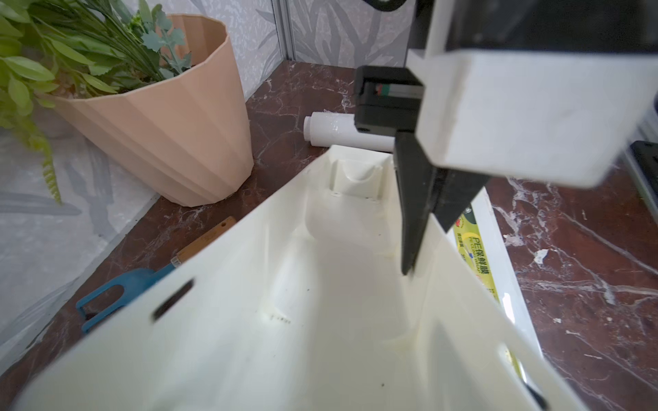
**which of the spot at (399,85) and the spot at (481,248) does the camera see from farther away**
spot at (481,248)

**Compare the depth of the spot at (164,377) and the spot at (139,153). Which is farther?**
spot at (139,153)

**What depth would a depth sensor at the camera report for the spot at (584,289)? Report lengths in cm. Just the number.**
26.9

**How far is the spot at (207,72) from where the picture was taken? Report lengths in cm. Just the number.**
23.6

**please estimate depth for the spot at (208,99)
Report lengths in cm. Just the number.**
25.1

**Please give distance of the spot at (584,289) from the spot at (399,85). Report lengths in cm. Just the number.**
34.0

